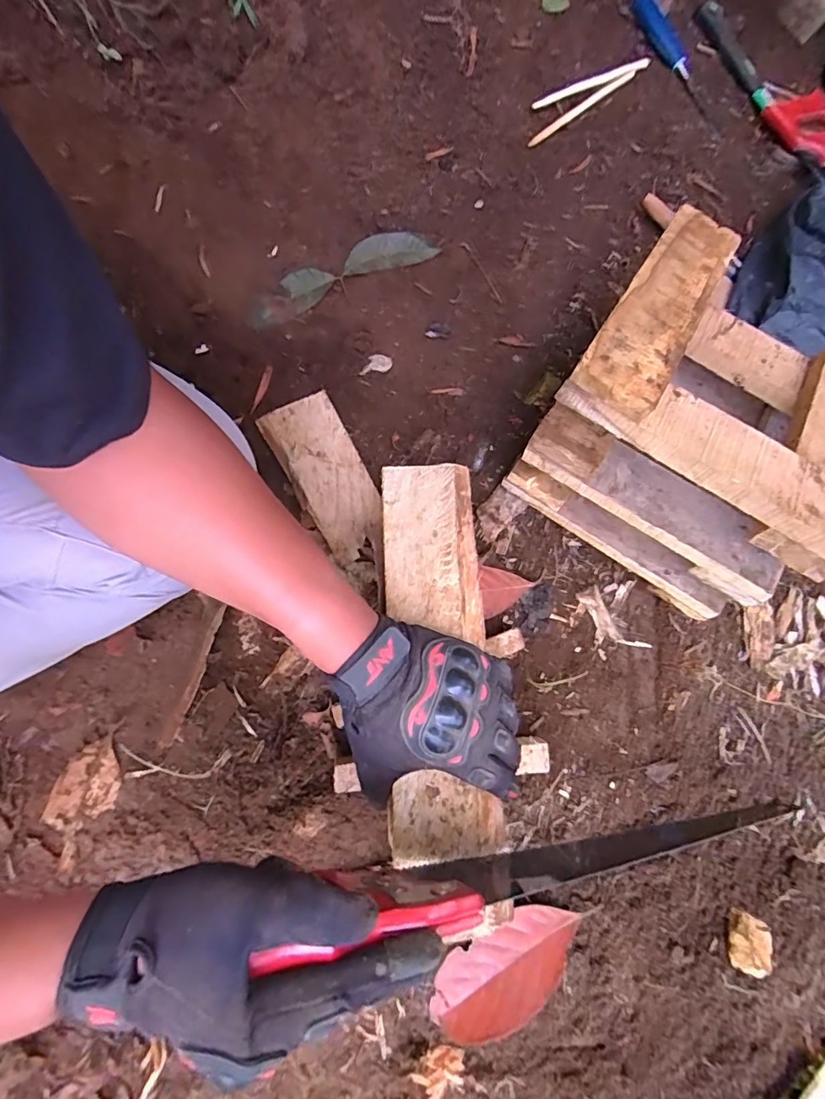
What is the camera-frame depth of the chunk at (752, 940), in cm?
49.5
